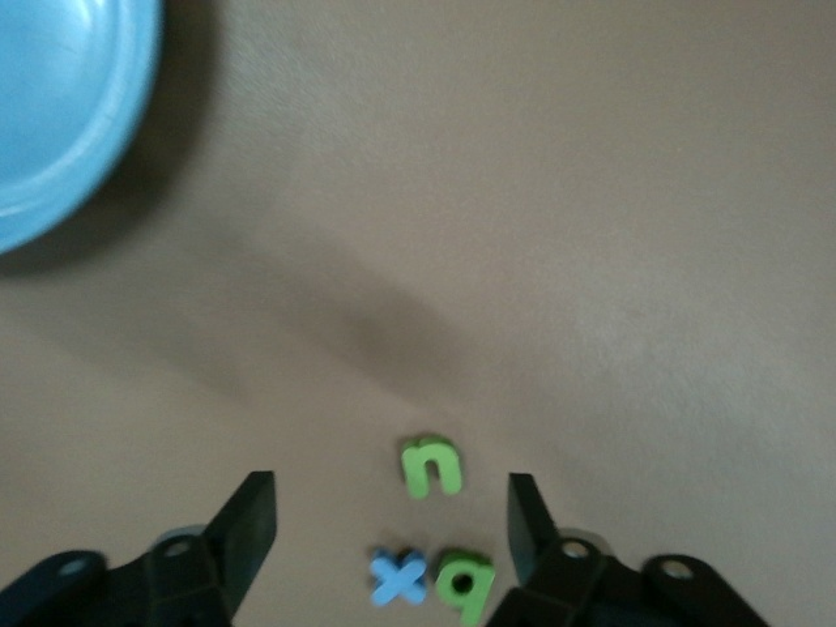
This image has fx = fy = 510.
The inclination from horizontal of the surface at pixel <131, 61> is 40°.
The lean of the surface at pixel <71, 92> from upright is 82°.
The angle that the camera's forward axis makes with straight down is 11°.
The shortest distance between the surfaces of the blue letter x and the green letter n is 1.2 inches.
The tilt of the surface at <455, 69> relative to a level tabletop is 0°.
